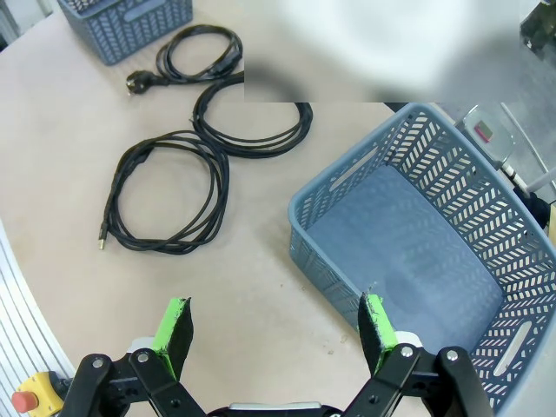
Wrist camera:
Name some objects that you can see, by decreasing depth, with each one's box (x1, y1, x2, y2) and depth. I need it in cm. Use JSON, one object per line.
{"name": "coiled black cable", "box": [192, 72, 313, 159], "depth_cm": 43.2}
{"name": "coiled black cable", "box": [127, 24, 243, 94], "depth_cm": 42.7}
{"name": "blue plastic basket", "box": [58, 0, 193, 65], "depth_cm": 41.2}
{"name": "blue plastic basket", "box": [288, 104, 556, 414], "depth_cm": 40.7}
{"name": "coiled black cable", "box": [99, 130, 229, 255], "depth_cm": 38.2}

